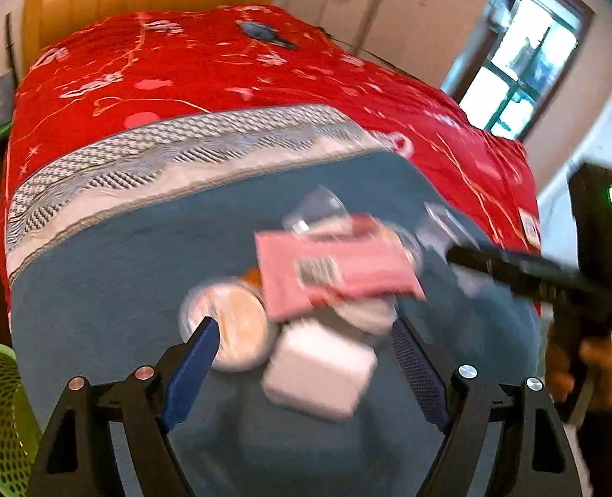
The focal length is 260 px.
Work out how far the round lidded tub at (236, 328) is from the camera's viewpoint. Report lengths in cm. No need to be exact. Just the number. 17
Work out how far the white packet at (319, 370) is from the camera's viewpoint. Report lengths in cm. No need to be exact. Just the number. 15
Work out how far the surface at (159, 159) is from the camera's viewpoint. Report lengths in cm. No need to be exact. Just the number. 29
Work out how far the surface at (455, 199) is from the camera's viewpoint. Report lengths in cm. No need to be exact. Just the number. 45
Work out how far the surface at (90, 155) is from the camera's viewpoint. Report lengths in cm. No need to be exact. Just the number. 26
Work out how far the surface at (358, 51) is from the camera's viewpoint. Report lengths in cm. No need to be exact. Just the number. 159
